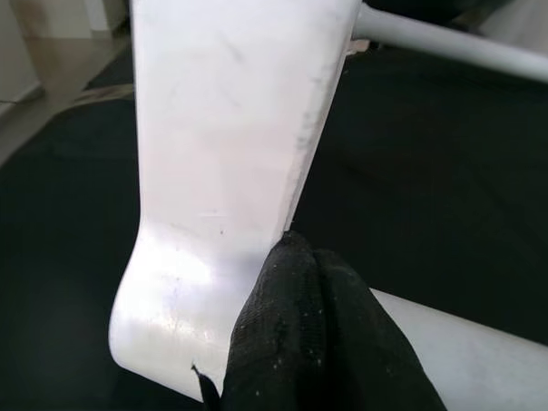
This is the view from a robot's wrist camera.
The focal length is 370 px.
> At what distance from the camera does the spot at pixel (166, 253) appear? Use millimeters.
The depth is 117 mm.
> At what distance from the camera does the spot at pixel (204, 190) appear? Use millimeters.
The depth is 100 mm.
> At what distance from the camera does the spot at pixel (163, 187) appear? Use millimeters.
The depth is 104 mm.
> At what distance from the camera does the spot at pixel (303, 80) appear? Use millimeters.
The depth is 81 mm.
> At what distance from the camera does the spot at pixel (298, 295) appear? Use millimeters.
The depth is 68 mm.
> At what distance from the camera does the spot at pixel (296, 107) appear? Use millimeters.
The depth is 83 mm.
